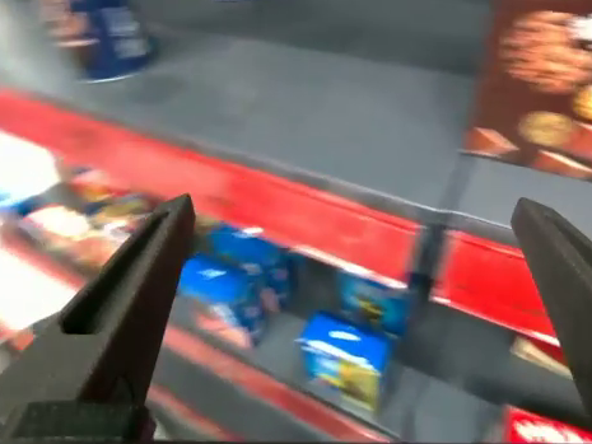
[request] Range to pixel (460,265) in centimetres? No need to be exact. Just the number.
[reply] 21
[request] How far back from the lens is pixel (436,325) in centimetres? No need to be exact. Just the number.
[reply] 57
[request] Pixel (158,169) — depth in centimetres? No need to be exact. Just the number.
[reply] 31
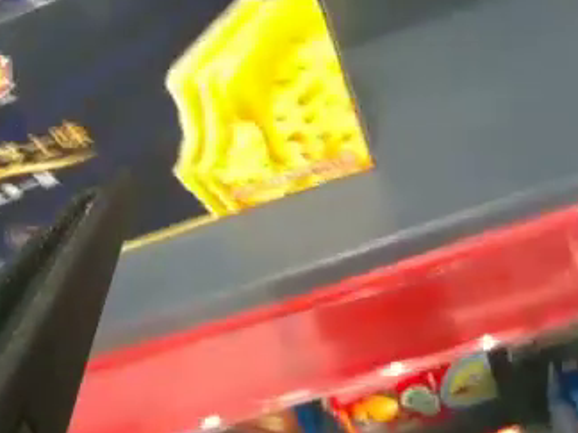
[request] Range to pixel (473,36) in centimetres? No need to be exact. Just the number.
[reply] 27
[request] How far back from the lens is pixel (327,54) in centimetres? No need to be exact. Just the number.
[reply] 20
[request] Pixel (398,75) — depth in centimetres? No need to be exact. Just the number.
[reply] 26
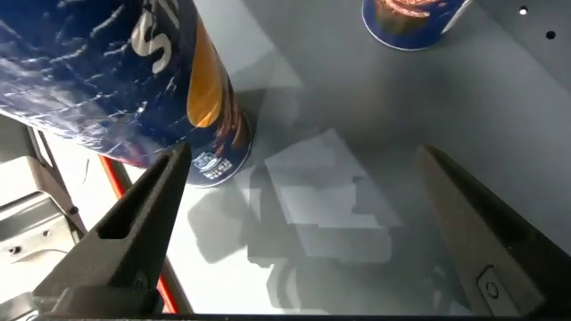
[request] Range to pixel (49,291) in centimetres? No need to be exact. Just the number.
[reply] 6
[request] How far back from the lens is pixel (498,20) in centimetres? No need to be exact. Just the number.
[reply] 22
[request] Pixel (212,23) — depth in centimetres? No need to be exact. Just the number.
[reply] 24
